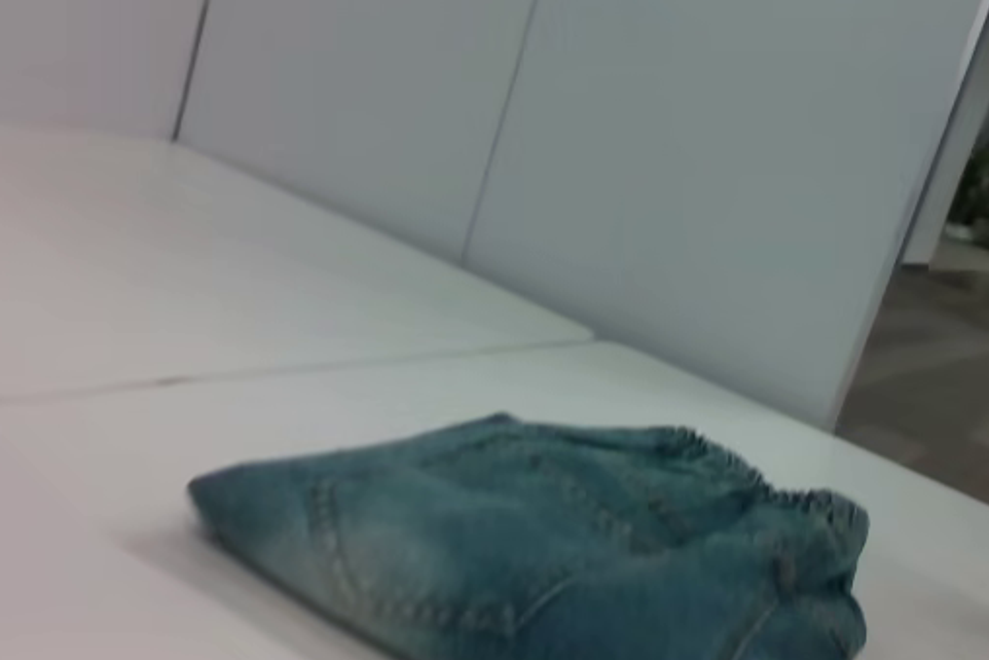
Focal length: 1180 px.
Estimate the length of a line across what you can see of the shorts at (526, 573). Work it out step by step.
True span ≈ 27.1 cm
Edge pixels: (245, 564), (852, 585)
Apparent span = sqrt((852 - 245)^2 + (585 - 564)^2) = 607 px
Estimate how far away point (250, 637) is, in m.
0.41
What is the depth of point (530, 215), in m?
1.12
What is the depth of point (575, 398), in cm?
83.0
